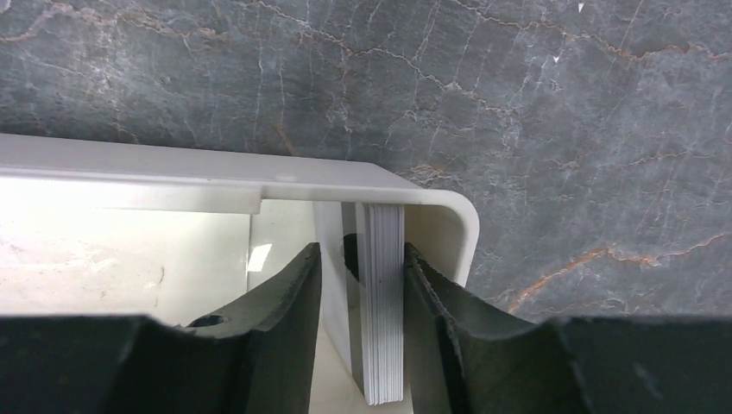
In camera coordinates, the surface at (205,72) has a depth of 14 cm.
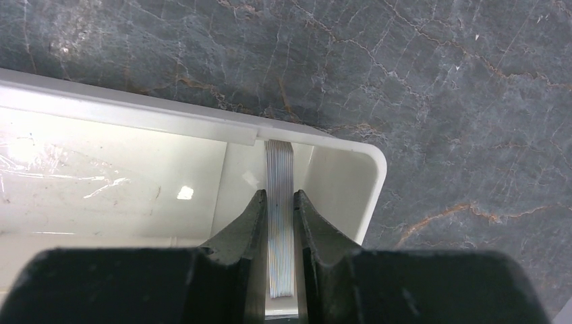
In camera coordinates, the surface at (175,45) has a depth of 15 cm.
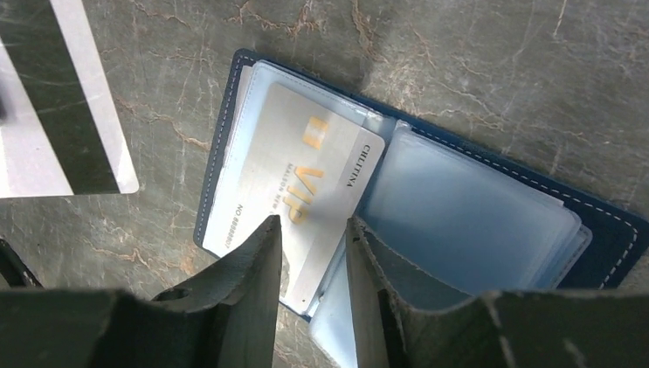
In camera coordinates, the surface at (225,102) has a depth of 18 cm.
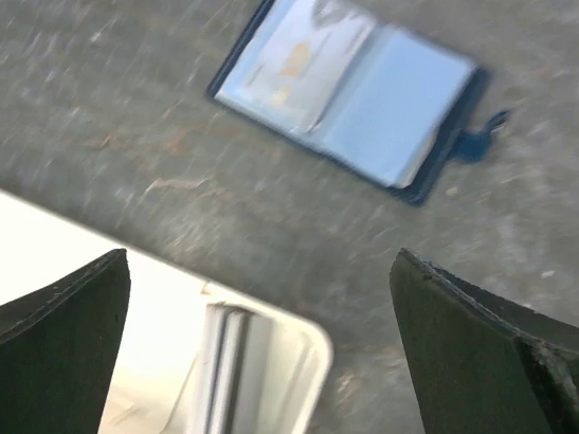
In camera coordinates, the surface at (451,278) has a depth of 12 cm.
